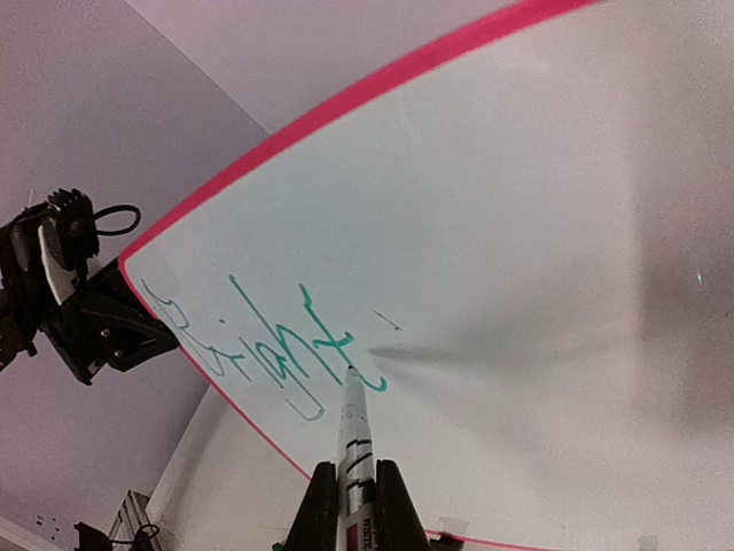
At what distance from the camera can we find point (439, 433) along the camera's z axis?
0.168m

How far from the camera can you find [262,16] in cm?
47.9

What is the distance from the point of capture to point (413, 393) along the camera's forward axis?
156 millimetres

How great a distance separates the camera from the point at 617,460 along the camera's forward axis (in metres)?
0.133

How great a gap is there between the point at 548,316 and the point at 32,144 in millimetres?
725

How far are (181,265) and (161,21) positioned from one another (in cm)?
66.1

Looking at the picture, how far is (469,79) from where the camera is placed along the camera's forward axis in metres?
0.076

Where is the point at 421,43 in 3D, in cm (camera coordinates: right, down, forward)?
(7.6, -28.4, 41.8)

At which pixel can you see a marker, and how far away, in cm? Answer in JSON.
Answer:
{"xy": [353, 426], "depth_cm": 11.2}

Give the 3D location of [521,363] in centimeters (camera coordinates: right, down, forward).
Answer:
(5.4, 2.8, 12.2)

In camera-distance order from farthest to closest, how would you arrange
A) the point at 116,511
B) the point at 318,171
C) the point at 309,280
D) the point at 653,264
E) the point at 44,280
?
the point at 116,511, the point at 44,280, the point at 309,280, the point at 318,171, the point at 653,264

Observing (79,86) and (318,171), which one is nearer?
(318,171)

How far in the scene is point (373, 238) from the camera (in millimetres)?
115

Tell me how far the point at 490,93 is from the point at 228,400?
257 mm

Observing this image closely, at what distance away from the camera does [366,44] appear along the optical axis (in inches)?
18.04

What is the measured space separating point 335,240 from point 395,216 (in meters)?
0.024

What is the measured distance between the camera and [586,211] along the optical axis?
8.3 centimetres

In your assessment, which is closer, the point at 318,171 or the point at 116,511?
the point at 318,171
